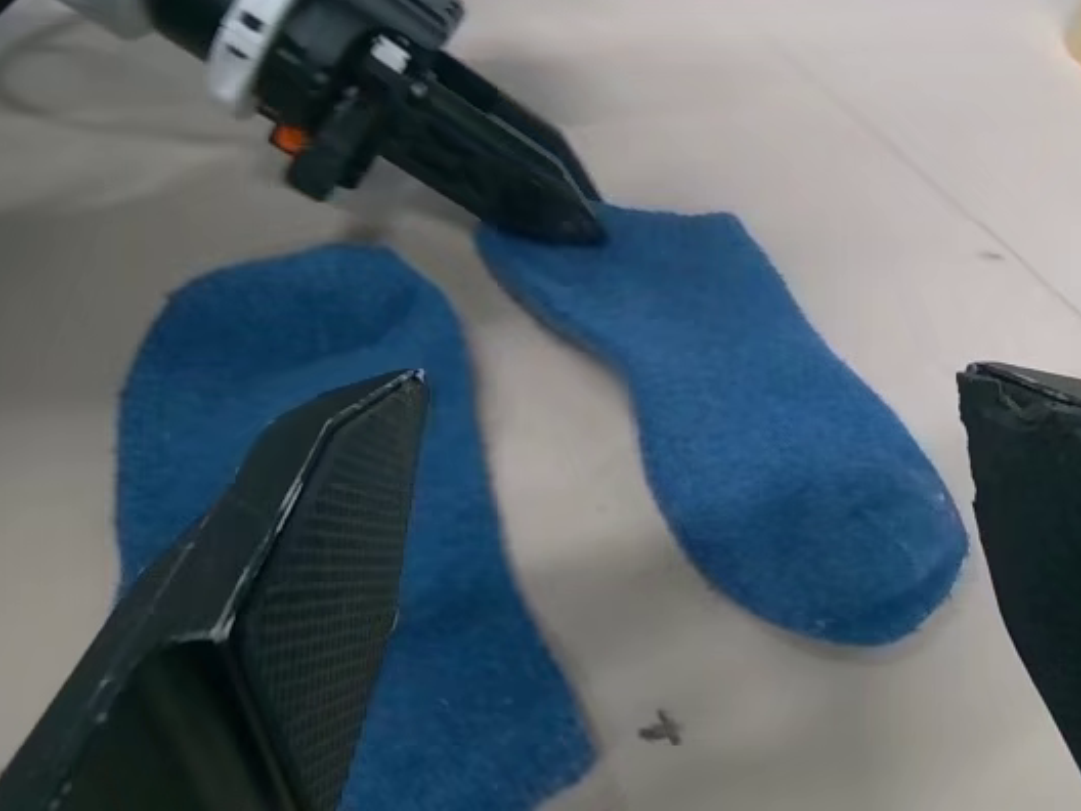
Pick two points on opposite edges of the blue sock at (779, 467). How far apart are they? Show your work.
True span ≈ 14.2 cm
Edge pixels: (609, 233), (901, 636)
Span in pixels = √((901 − 609)² + (636 − 233)²) = 498 px
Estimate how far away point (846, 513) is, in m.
0.20
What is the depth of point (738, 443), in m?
0.21
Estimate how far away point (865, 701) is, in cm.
17.1
